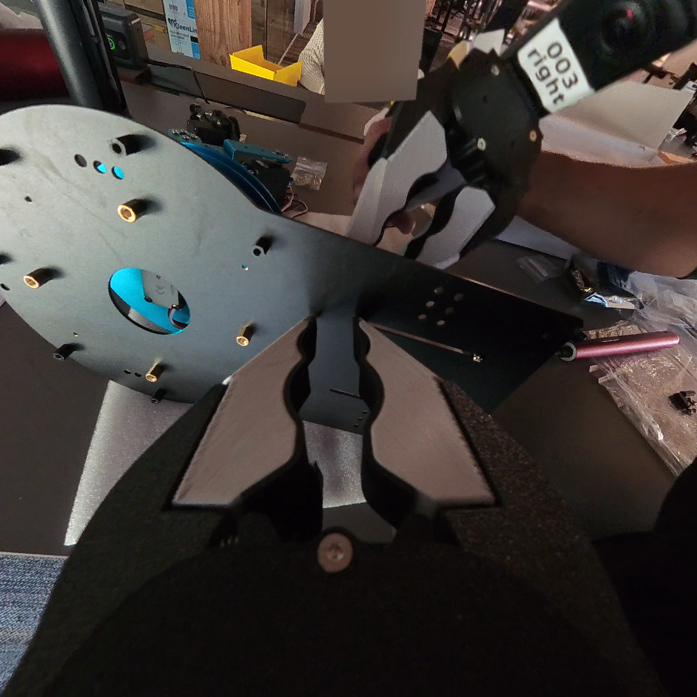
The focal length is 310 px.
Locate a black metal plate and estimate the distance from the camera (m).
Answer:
(192,235), 0.127 m

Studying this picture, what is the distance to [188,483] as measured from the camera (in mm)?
65

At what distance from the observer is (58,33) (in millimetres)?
291

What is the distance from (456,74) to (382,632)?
9.29 inches

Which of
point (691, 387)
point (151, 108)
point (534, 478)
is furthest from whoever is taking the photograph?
point (151, 108)

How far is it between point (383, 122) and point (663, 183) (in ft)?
0.846

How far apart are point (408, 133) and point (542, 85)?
8.5 cm

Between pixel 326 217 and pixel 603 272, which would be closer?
pixel 326 217

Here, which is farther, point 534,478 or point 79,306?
point 79,306

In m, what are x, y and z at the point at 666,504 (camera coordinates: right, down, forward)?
(0.209, 0.103, 0.213)

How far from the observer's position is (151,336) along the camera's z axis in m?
0.163

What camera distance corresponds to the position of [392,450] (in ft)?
0.243

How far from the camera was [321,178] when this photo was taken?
0.420 m

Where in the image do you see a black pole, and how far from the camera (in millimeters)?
(63, 37), 292 millimeters

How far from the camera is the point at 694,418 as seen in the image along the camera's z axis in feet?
1.049

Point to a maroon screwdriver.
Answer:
[624,342]

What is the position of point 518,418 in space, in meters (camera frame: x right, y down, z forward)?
(0.144, 0.060, 0.271)

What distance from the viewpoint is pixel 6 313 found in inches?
8.59

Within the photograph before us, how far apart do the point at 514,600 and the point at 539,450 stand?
252 millimetres

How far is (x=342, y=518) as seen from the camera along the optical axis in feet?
0.638
